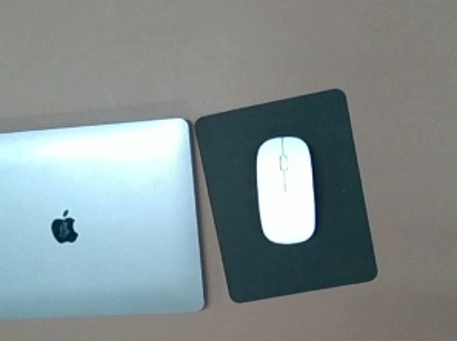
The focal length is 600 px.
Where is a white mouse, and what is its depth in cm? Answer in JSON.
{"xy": [285, 186], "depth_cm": 61.8}
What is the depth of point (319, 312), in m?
0.66
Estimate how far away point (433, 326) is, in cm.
64.6
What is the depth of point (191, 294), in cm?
65.9
